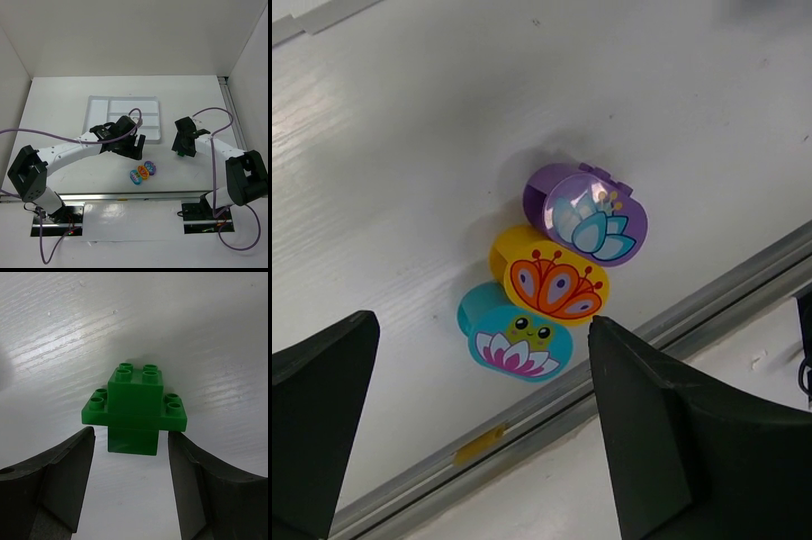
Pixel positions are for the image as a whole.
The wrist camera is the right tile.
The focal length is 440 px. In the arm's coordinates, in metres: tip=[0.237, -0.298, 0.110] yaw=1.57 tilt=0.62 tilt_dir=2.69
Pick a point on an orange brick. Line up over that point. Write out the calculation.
Orange brick: pixel (550, 273)
Going straight down, the gripper lands at: (433, 247)
Error right in the image ≈ 0.055 m
Error up in the image ≈ -0.010 m
Image right, in the arm's axes = (cos(yaw), sin(yaw)) = (cos(1.57), sin(1.57)) = (0.001, 1.000)
Image up, in the arm's axes = (-sin(yaw), cos(yaw)) = (-1.000, 0.001)
Move = error right × image right + error up × image up = 0.055 × (0.001, 1.000) + (-0.010) × (-1.000, 0.001) = (0.010, 0.055) m
New position = tip + move = (0.237, -0.298) + (0.010, 0.055) = (0.247, -0.243) m
Distance to move = √(0.010² + 0.055²) = 0.056 m
Lined up before the move (within 0.02 m)? 0.056 ≥ 0.02, so no
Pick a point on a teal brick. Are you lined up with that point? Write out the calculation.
Teal brick: pixel (514, 331)
Going straight down, the gripper lands at: (433, 247)
Error right in the image ≈ 0.036 m
Error up in the image ≈ -0.041 m
Image right, in the arm's axes = (cos(yaw), sin(yaw)) = (cos(1.57), sin(1.57)) = (0.001, 1.000)
Image up, in the arm's axes = (-sin(yaw), cos(yaw)) = (-1.000, 0.001)
Move = error right × image right + error up × image up = 0.036 × (0.001, 1.000) + (-0.041) × (-1.000, 0.001) = (0.041, 0.036) m
New position = tip + move = (0.237, -0.298) + (0.041, 0.036) = (0.278, -0.262) m
Distance to move = √(0.041² + 0.036²) = 0.055 m
Lined up (within 0.02 m)? 0.055 ≥ 0.02, so no
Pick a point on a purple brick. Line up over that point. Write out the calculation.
Purple brick: pixel (587, 215)
Going straight down, the gripper lands at: (433, 247)
Error right in the image ≈ 0.073 m
Error up in the image ≈ 0.020 m
Image right, in the arm's axes = (cos(yaw), sin(yaw)) = (cos(1.57), sin(1.57)) = (0.001, 1.000)
Image up, in the arm's axes = (-sin(yaw), cos(yaw)) = (-1.000, 0.001)
Move = error right × image right + error up × image up = 0.073 × (0.001, 1.000) + 0.020 × (-1.000, 0.001) = (-0.020, 0.073) m
New position = tip + move = (0.237, -0.298) + (-0.020, 0.073) = (0.217, -0.225) m
Distance to move = √((-0.020)² + 0.073²) = 0.076 m
Lined up before the move (within 0.02 m)? 0.076 ≥ 0.02, so no
